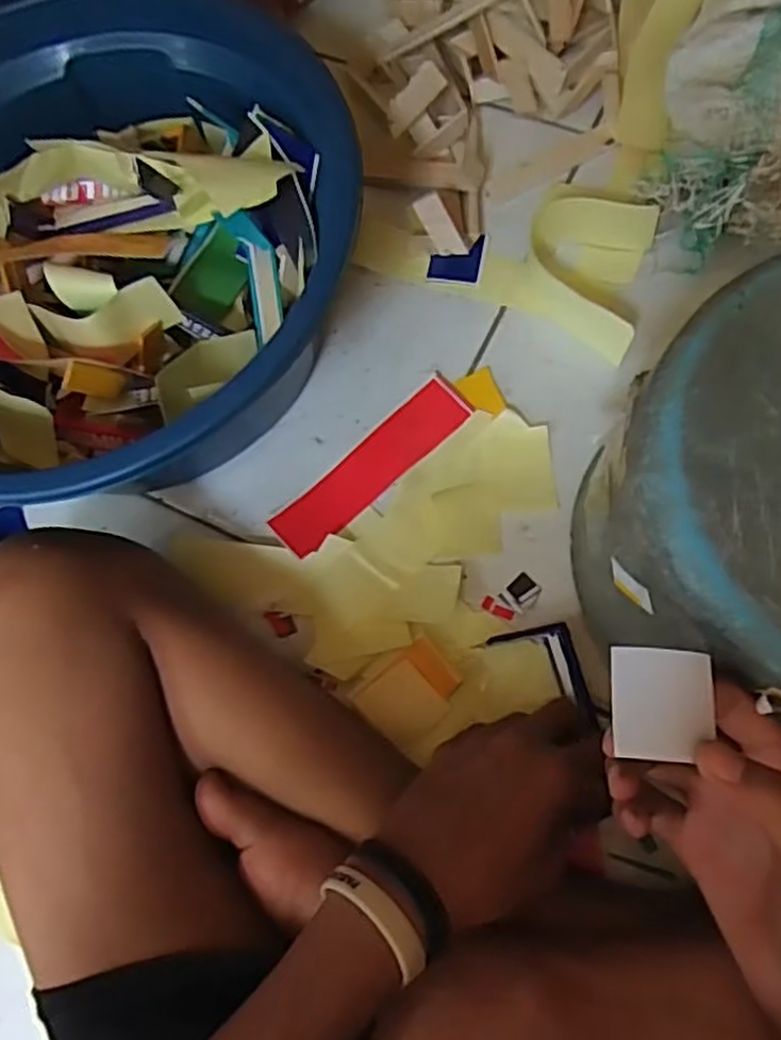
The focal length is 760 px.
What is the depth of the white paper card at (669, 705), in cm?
30.0
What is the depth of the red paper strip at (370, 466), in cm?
52.5
